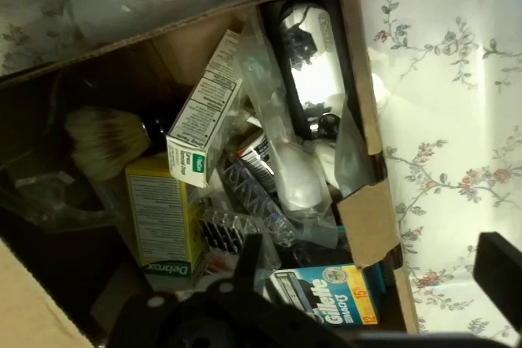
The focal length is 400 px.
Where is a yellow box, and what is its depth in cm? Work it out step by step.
Position in the image: (158, 222)
Opposite edges: (134, 227), (196, 218)
Span in the image = sqrt((196 - 134)^2 + (227 - 218)^2) = 63 px
True span: about 5.3 cm
Depth = focal length * true span / span in the image = 400 * 5.3 / 63 = 33.7 cm
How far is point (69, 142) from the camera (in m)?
0.294
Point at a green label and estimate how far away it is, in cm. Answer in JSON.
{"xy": [199, 163], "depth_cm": 24.1}
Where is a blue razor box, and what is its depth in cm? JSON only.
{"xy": [323, 294], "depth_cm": 34.3}
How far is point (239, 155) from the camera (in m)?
0.316
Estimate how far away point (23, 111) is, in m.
0.283
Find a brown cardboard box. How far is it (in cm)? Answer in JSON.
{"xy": [371, 107], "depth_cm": 21.9}
